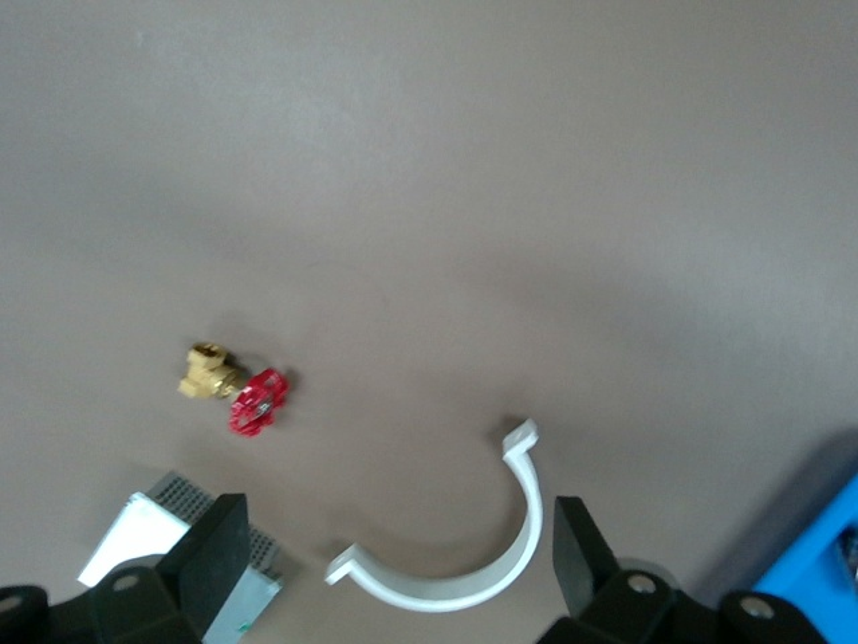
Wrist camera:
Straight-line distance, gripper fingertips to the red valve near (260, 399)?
21.7 cm
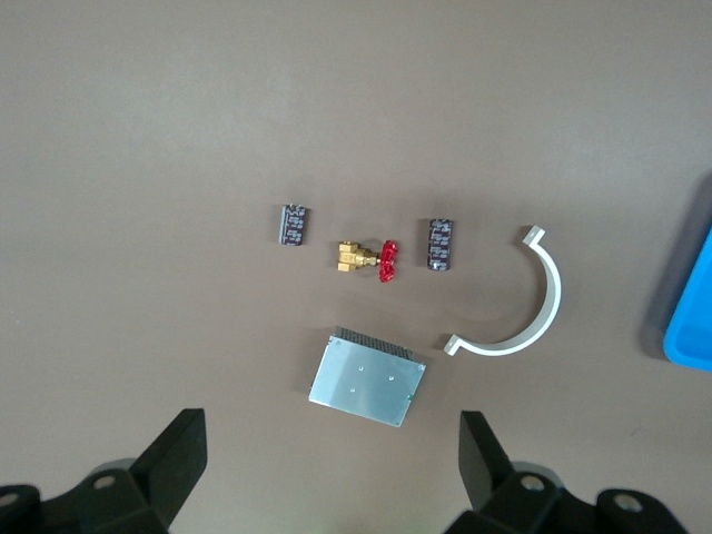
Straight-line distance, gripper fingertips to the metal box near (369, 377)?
40.5 cm
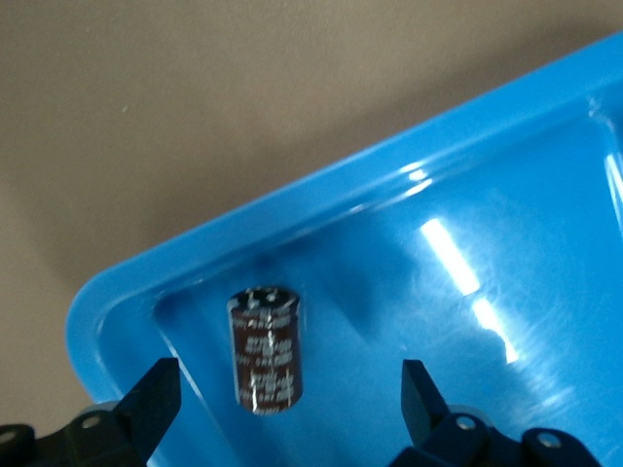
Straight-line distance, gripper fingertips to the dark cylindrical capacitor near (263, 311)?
4.0 cm
